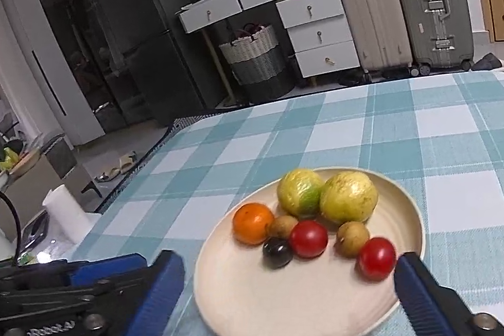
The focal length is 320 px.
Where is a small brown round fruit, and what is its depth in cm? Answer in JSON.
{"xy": [352, 234], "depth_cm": 23.7}
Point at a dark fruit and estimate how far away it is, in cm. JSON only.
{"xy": [278, 255], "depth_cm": 25.9}
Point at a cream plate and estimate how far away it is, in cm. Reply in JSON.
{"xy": [307, 308], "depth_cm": 22.6}
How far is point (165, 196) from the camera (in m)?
0.453
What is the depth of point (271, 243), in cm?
26.5
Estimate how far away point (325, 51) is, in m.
1.653
